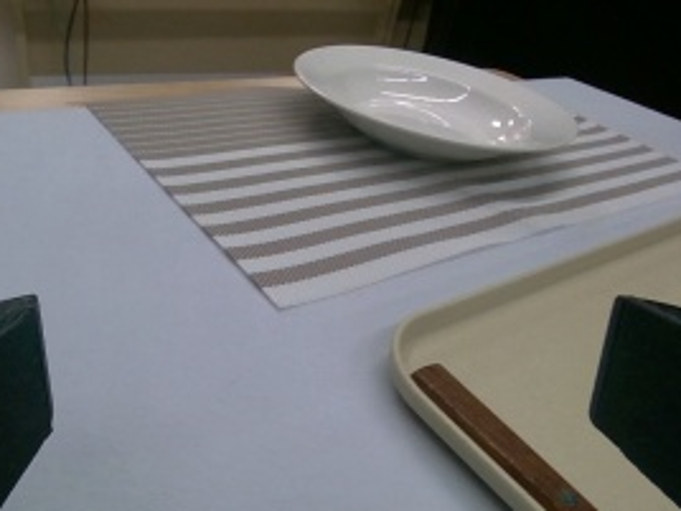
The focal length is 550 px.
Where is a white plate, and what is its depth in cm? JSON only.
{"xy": [438, 108], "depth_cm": 46.8}
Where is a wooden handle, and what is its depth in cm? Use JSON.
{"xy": [499, 441], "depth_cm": 17.7}
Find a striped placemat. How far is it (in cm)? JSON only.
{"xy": [331, 212], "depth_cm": 31.5}
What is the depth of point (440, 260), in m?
0.29
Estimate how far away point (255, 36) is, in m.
1.69
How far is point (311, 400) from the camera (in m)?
0.20
